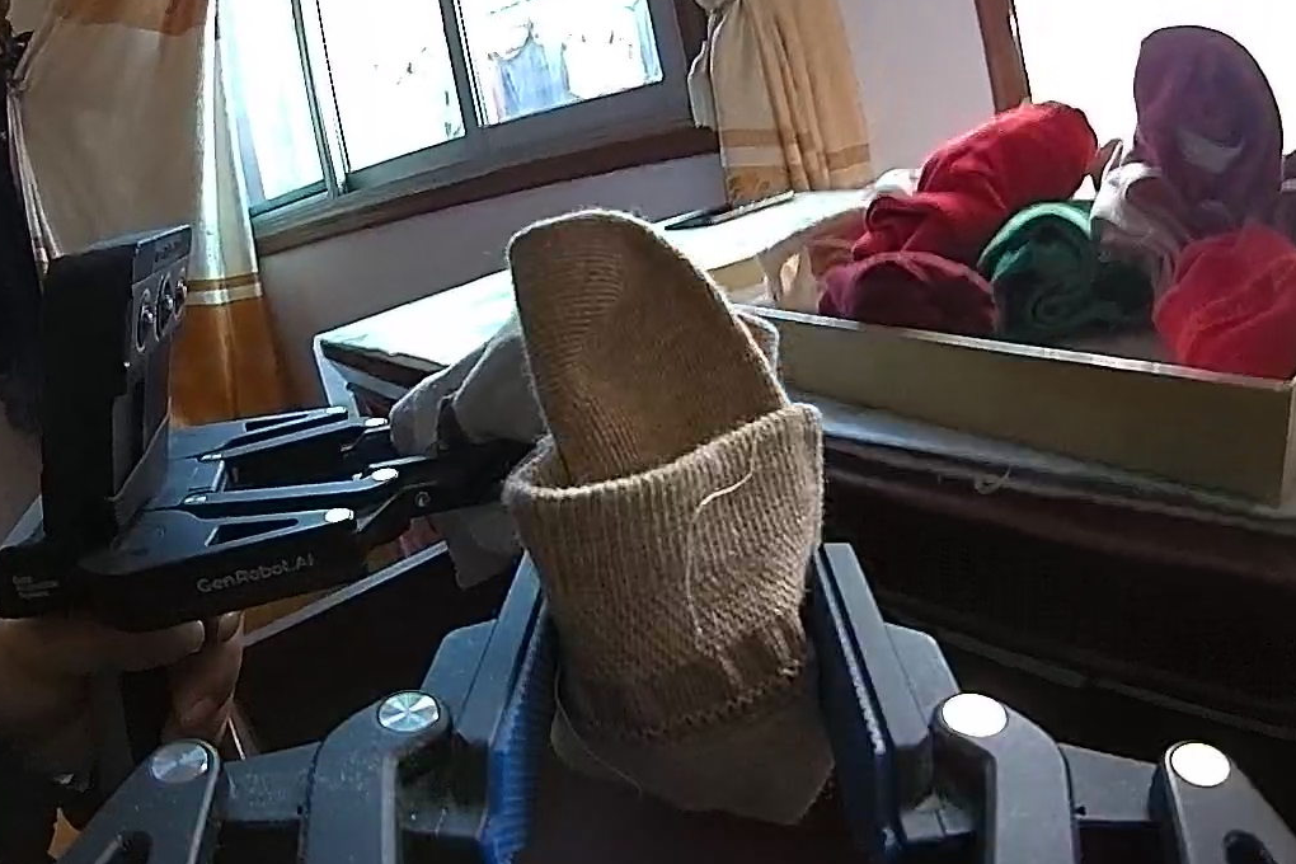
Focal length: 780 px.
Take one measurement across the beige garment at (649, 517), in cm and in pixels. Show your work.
Actual size: about 4.1 cm
Edge pixels: (515, 521), (820, 513)
Apparent size = sqrt((820 - 515)^2 + (521 - 513)^2) = 305 px
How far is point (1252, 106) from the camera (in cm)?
19.4
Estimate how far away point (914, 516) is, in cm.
20.0
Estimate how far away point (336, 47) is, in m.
1.81
